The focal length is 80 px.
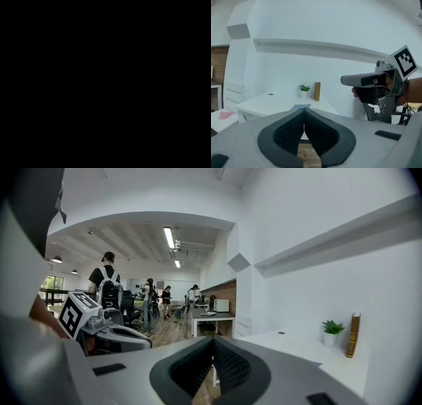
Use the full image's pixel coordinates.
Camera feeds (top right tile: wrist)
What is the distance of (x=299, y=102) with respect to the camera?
83.3 cm

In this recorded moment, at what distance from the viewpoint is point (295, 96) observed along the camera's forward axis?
1.05 meters

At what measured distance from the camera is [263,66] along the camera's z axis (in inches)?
37.39

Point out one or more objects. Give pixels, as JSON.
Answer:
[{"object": "notebook", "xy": [301, 106]}]

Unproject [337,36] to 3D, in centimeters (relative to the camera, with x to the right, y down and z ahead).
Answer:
(28.4, -59.4, 92.1)

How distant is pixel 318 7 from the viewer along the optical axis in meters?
0.84

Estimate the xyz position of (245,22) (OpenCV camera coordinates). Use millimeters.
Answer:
(-839, -730, 543)

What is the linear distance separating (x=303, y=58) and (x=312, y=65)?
16.2 cm

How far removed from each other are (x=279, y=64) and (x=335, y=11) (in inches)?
44.11

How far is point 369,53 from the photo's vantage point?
46.86 inches

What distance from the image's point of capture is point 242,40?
69.3cm

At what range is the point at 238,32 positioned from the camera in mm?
603

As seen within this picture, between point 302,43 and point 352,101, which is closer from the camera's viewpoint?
point 302,43

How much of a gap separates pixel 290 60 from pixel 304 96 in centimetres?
50.2

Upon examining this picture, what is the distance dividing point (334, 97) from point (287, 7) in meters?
1.45

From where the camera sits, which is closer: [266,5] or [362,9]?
[266,5]

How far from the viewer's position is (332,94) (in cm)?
114.8

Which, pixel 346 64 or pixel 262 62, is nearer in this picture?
pixel 262 62
